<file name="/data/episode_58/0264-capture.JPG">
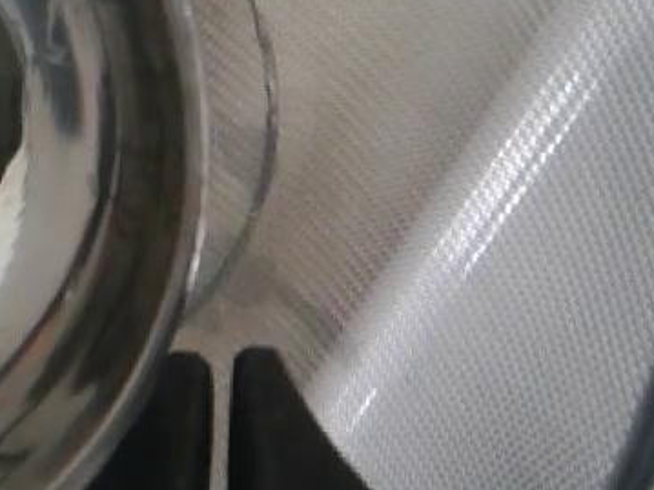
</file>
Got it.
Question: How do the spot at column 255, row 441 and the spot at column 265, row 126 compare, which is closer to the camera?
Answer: The spot at column 255, row 441.

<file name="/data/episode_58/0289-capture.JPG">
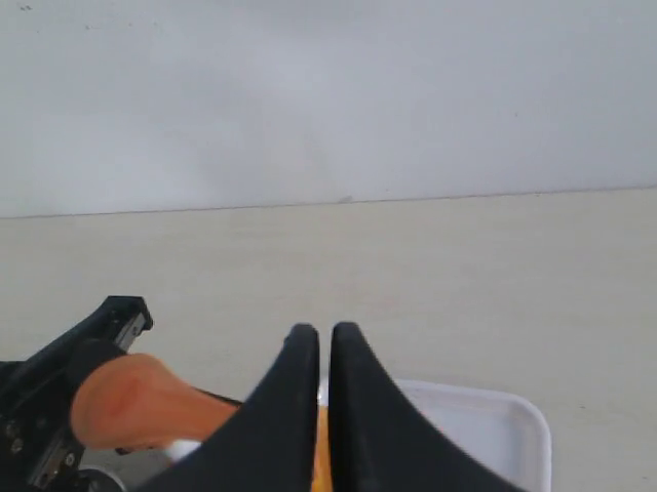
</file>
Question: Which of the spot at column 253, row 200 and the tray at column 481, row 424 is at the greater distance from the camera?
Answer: The spot at column 253, row 200.

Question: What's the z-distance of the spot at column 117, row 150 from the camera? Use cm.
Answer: Approx. 72.6 cm.

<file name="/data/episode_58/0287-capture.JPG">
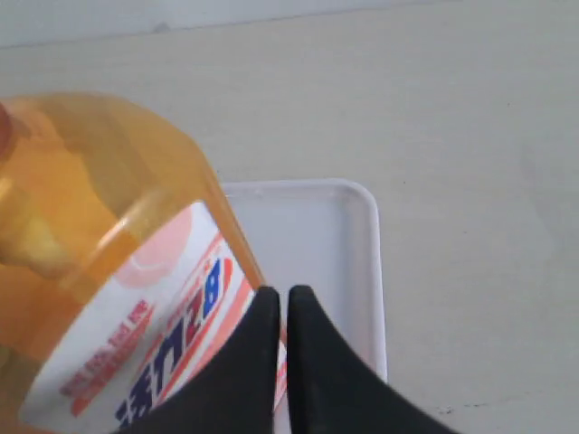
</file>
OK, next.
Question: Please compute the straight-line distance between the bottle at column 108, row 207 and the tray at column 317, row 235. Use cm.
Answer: Approx. 23.9 cm.

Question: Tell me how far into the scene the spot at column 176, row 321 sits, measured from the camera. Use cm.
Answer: Approx. 12.1 cm.

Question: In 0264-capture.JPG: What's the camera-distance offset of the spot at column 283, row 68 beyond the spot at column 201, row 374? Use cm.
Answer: Approx. 6.8 cm.

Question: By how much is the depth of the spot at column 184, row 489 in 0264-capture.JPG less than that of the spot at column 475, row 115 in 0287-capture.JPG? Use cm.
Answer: 29.5 cm.

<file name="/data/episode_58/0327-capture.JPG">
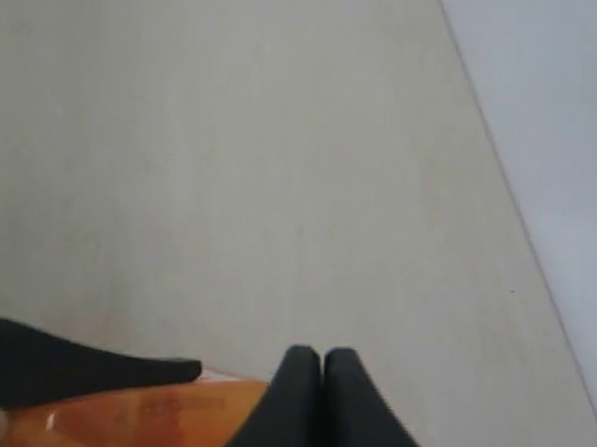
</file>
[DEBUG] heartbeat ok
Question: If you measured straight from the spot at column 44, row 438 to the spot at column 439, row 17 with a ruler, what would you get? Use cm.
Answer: Approx. 51.5 cm.

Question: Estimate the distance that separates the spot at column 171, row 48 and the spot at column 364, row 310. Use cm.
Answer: Approx. 21.9 cm.

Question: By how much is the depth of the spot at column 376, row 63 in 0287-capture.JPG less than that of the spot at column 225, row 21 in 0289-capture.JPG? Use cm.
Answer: 8.1 cm.

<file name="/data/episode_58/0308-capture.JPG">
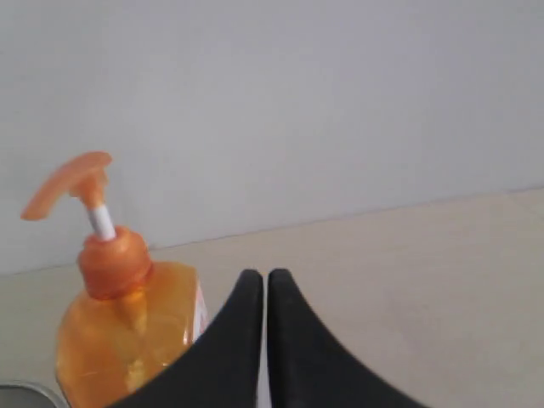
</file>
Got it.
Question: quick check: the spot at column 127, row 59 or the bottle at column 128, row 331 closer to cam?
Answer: The bottle at column 128, row 331.

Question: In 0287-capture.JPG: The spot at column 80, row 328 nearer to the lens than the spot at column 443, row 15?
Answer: Yes.

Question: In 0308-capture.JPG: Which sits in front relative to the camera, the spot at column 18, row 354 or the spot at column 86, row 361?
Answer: The spot at column 86, row 361.

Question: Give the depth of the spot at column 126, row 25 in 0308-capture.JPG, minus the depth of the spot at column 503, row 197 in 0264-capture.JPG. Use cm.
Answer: 37.8 cm.

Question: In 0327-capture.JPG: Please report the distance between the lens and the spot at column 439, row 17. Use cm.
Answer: Approx. 57.9 cm.

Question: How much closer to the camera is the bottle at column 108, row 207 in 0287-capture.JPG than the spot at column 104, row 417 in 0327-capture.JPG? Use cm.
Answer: 7.0 cm.

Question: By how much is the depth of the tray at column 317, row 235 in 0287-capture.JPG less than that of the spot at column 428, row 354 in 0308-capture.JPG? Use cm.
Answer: 9.7 cm.

